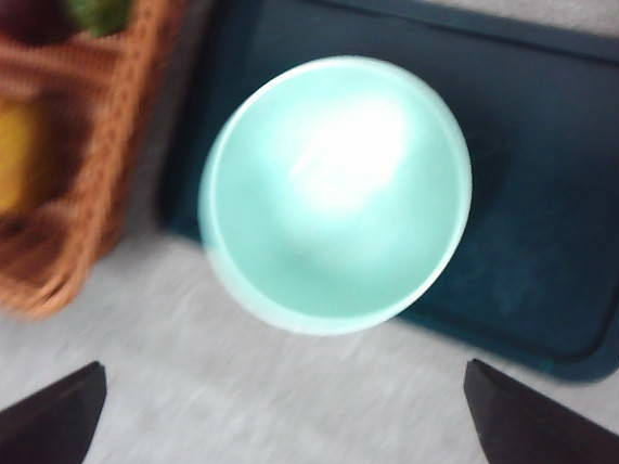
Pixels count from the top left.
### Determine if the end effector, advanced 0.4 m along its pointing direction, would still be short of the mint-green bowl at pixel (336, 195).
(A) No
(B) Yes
(A) No

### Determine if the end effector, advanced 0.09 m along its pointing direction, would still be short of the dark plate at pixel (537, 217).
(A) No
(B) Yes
(B) Yes

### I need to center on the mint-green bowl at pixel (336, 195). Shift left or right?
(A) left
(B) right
(B) right

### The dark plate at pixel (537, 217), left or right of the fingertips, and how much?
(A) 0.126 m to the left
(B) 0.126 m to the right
(B) 0.126 m to the right

